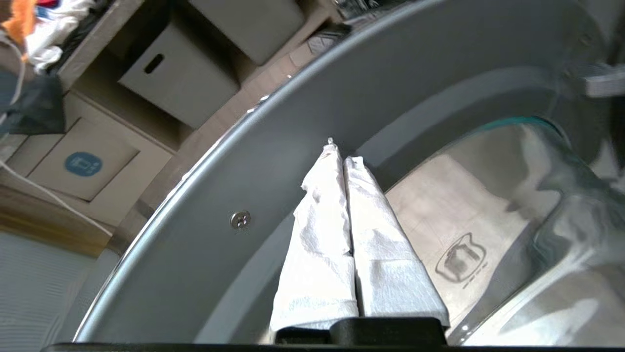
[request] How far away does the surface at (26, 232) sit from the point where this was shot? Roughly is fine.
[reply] The surface at (26, 232) sits about 105 cm away.
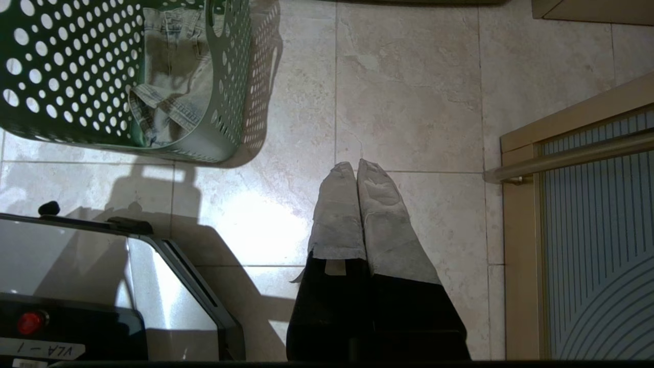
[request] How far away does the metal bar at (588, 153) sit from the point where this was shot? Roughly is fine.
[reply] The metal bar at (588, 153) sits about 41 cm away.
